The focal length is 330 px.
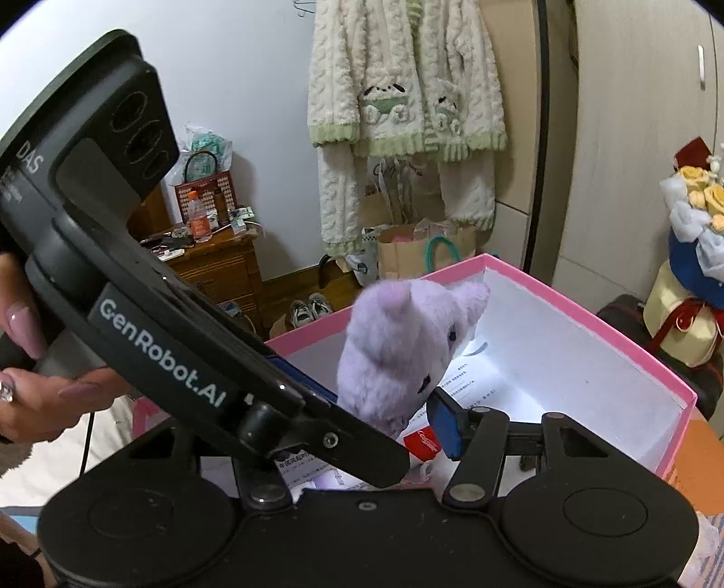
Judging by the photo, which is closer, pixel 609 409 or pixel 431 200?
pixel 609 409

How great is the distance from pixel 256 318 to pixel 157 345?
1162 mm

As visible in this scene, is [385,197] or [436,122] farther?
[385,197]

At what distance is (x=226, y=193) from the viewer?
45.80 inches

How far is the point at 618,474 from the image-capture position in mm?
50

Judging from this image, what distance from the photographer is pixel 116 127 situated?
0.081 meters

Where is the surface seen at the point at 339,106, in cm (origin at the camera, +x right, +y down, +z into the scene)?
(-6.2, -50.0, 67.8)

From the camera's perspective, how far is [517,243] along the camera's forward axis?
1049mm

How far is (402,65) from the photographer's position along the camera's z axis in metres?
0.659

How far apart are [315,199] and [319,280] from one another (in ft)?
1.369

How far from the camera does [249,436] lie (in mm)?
73

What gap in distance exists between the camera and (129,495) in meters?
0.046

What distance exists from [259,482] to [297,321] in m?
1.351

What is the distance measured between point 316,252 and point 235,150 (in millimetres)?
643

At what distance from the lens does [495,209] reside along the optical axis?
1072 millimetres

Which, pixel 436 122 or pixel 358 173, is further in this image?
pixel 358 173

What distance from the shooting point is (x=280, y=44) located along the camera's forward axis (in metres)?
0.965

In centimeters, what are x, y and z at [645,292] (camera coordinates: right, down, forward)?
(68.7, -6.8, 61.5)

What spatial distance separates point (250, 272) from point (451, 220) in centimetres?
70.9

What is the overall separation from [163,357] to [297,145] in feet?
4.745

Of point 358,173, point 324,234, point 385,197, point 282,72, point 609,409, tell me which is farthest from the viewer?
point 385,197

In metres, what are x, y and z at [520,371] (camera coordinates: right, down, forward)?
(0.138, 0.046, 0.279)

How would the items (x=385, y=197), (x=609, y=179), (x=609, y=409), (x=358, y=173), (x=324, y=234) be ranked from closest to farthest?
(x=609, y=409) < (x=609, y=179) < (x=358, y=173) < (x=324, y=234) < (x=385, y=197)
